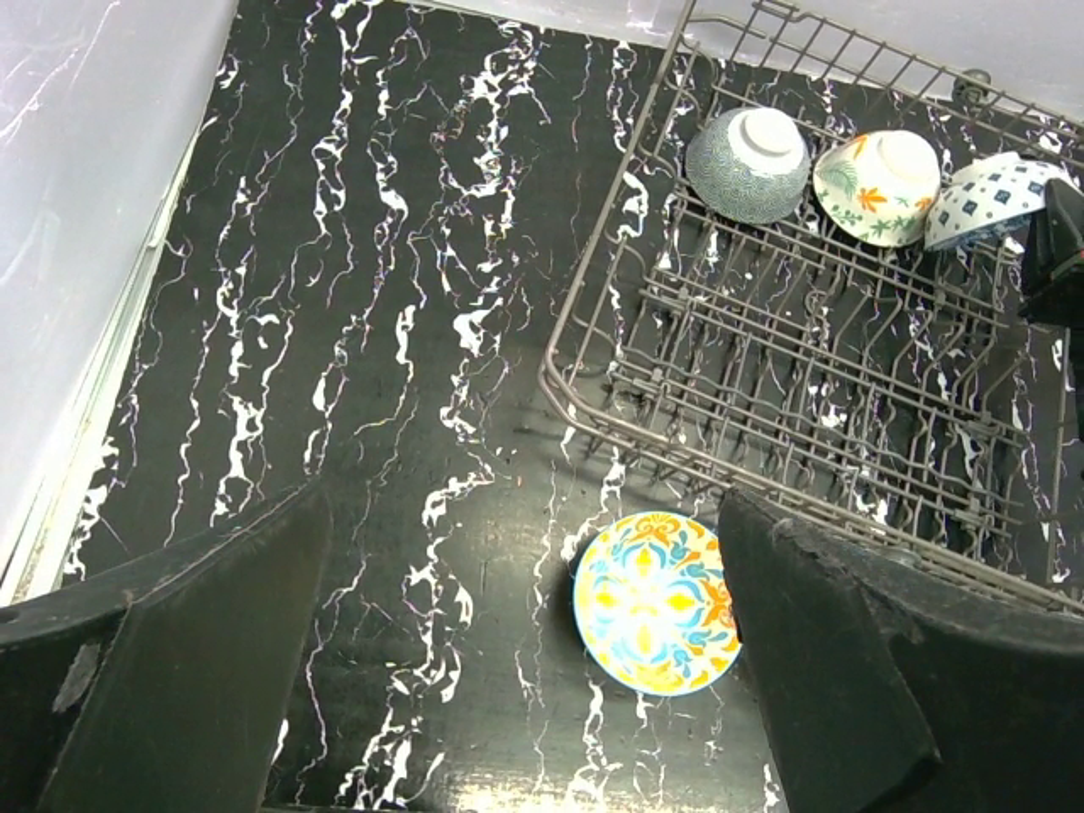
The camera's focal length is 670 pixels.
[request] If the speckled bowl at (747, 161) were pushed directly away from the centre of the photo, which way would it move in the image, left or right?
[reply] right
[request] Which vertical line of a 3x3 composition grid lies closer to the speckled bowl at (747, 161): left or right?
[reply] right
